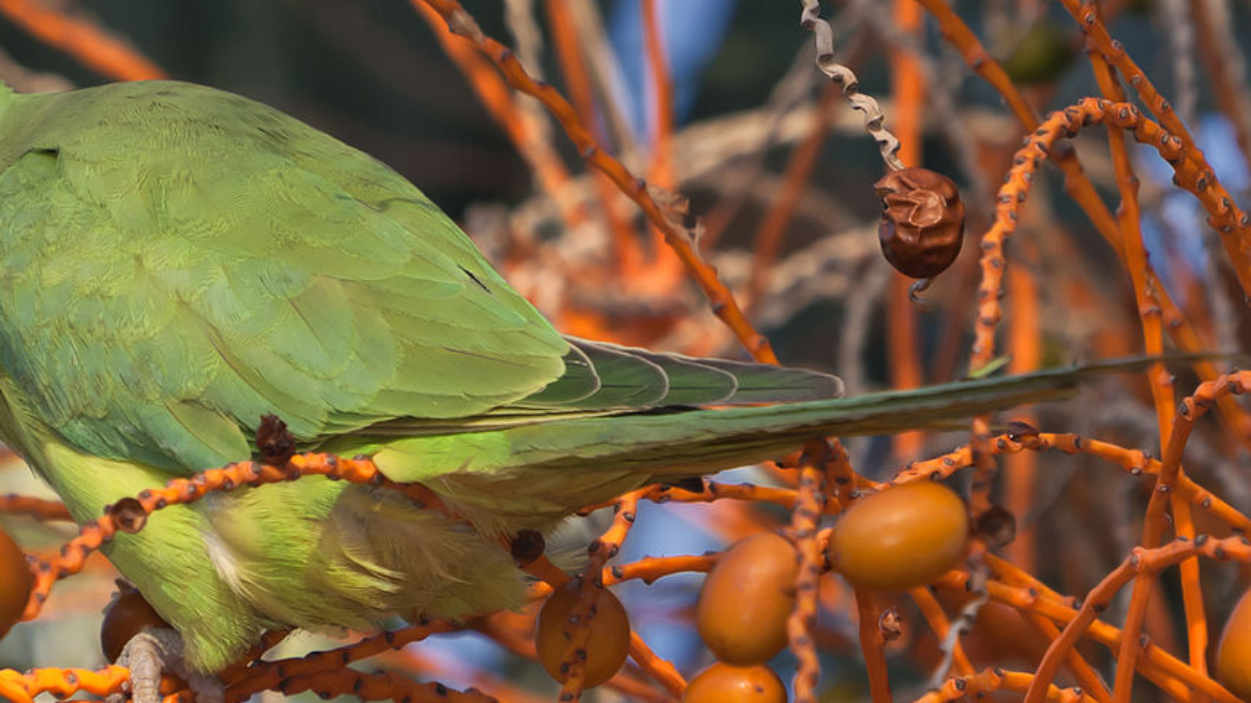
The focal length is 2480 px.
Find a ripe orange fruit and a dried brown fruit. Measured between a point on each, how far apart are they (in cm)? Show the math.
Ripe orange fruit: pixel (900, 536), depth ~ 41.4 cm
Dried brown fruit: pixel (919, 220), depth ~ 44.6 cm
Offset in the image plane ~ 5.6 cm
Depth offset = 44.6 - 41.4 = 3.2 cm
Total distance = sqrt(offset in the image plane**2 + depth offset**2) = sqrt(5.6**2 + 3.2**2) = 6.4 cm
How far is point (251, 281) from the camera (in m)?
0.603
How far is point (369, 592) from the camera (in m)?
0.600
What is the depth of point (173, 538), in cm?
61.6
